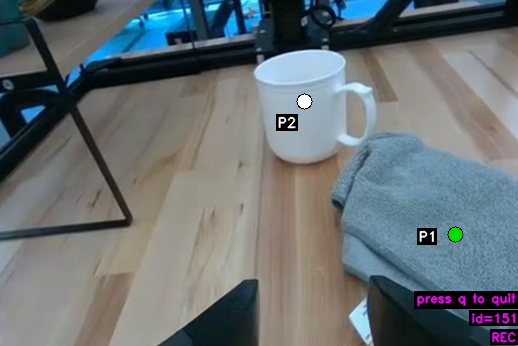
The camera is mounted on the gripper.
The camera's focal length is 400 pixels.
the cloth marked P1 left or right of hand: Right.
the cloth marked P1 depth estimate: 292 millimeters.
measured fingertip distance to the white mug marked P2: 280 millimeters.
